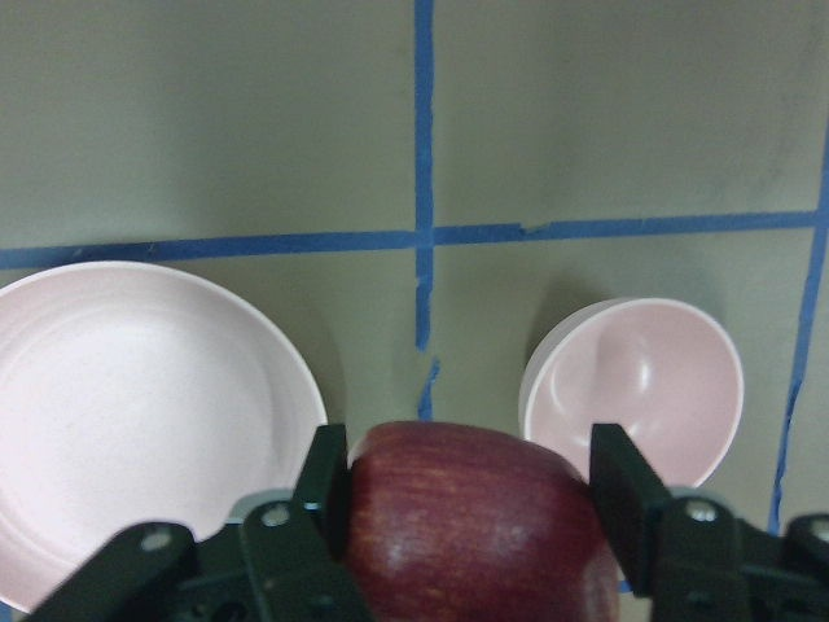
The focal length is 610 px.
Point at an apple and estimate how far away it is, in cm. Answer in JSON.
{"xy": [476, 528], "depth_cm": 12.5}
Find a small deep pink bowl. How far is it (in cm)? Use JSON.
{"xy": [652, 366], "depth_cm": 35.9}
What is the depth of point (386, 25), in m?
0.297
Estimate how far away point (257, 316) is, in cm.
29.7
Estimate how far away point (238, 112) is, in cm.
29.6
